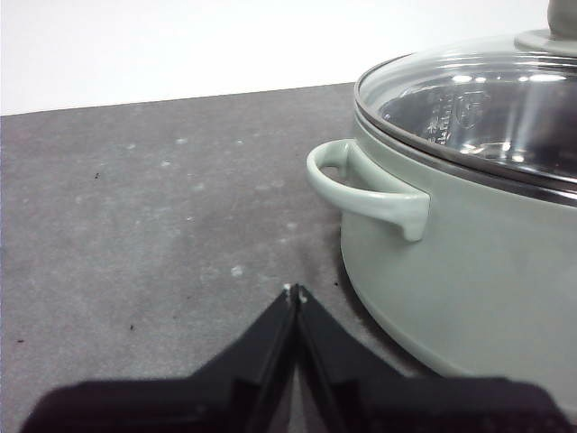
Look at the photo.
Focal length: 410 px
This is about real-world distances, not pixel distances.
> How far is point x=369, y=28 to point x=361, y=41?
Approx. 2.3 centimetres.
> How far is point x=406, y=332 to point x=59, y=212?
Approx. 35.6 centimetres.
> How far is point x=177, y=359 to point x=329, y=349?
Approx. 19.6 centimetres.
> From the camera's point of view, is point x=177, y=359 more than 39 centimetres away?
Nope.
